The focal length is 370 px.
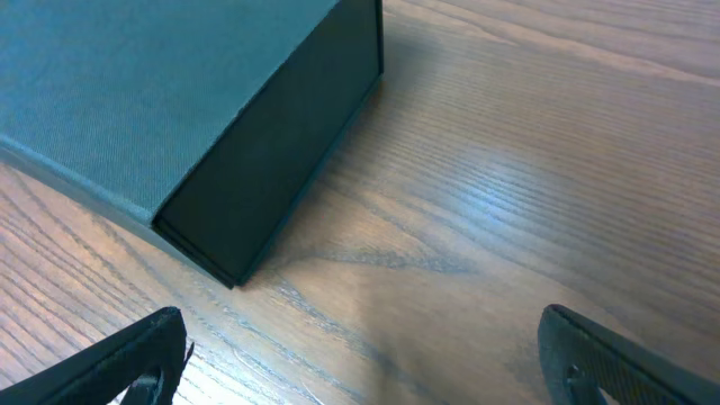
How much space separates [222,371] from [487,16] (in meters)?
0.31

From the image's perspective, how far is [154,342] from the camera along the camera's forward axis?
82mm

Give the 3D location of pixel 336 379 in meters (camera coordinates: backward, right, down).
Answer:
(-0.169, -0.009, 0.083)

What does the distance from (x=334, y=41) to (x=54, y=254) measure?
0.21 metres

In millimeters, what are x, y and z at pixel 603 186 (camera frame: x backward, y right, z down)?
(-205, 140, -8)

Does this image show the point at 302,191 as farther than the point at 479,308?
Yes

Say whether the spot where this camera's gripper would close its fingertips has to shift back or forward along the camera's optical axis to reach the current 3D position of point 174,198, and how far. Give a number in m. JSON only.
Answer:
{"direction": "forward", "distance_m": 0.036}

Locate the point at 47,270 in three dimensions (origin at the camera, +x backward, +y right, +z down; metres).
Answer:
(-0.212, -0.181, 0.041)

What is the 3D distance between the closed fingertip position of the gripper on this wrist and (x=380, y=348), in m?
0.09

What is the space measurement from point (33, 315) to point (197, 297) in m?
0.09

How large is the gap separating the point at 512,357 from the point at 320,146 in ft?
0.49

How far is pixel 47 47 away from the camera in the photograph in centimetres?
18.0

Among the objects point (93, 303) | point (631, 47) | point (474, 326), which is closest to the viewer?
point (474, 326)

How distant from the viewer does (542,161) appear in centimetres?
21.7

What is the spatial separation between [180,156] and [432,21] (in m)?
0.24

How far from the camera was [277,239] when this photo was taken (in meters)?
0.21

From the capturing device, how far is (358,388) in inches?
6.55

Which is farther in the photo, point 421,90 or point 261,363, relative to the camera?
point 421,90

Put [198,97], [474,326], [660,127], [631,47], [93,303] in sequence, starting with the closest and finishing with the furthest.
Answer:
[198,97] → [474,326] → [93,303] → [660,127] → [631,47]

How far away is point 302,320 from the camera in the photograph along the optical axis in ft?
0.60

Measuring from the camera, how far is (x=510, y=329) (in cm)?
17.3

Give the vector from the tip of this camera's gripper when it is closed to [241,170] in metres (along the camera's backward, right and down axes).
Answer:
(-0.064, -0.050, -0.048)

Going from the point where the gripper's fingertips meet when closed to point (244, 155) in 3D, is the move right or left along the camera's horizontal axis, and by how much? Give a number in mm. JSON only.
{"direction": "left", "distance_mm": 48}

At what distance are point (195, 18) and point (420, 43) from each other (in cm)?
16.7

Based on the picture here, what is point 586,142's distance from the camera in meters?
0.22

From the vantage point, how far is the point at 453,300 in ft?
0.60

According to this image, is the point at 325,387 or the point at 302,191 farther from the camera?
the point at 302,191
